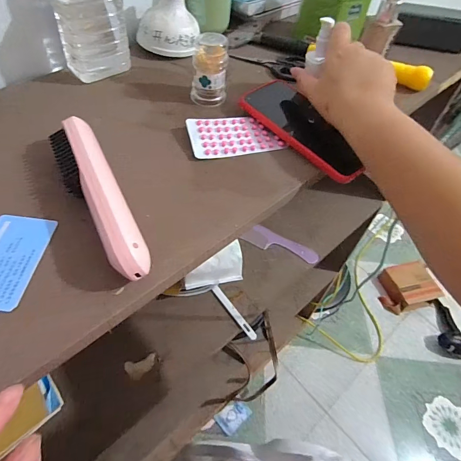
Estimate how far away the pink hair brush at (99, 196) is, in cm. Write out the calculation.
Opposite edges: (62, 121), (138, 280)
Actual span across the line of sight: about 15.9 cm
Apparent span = sqrt((138 - 62)^2 + (280 - 121)^2) = 176 px
Focal length: about 340 px
Distance from the camera = focal length * actual span / apparent span = 340 * 15.9 / 176 = 30.7 cm
